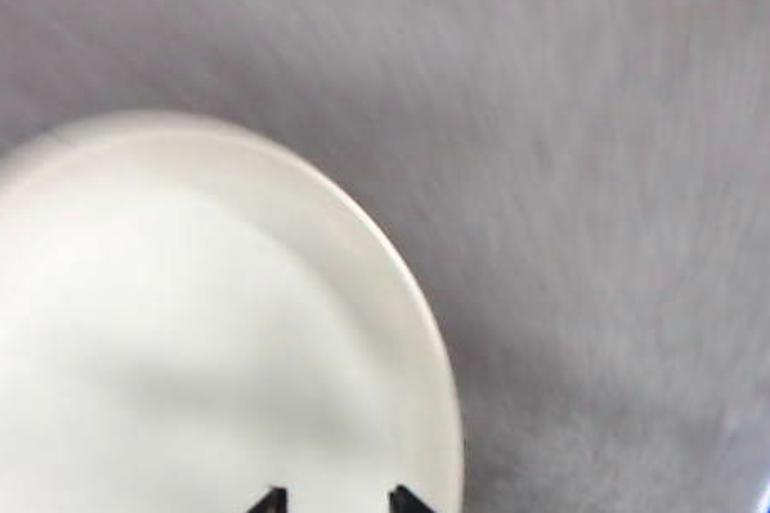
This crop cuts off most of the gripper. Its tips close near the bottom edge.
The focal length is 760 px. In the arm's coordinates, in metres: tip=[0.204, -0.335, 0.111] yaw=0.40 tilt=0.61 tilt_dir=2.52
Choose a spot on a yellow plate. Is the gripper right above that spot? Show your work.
Yellow plate: at (126, 409)
Going straight down, the gripper lands at: (446, 495)
Offset right in the image ≈ -0.110 m
Offset up in the image ≈ 0.028 m
Image right, in the arm's axes = (cos(yaw), sin(yaw)) = (cos(0.40), sin(0.40)) = (0.921, 0.389)
Image up, in the arm's axes = (-sin(yaw), cos(yaw)) = (-0.389, 0.921)
Move = offset right × image right + offset up × image up = -0.110 × (0.921, 0.389) + 0.028 × (-0.389, 0.921) = (-0.112, -0.017) m
New position = tip + move = (0.204, -0.335) + (-0.112, -0.017) = (0.092, -0.352) m
Distance to move = √((-0.112)² + (-0.017)²) = 0.113 m
Lined up (within 0.02 m)? 0.113 ≥ 0.02, so no
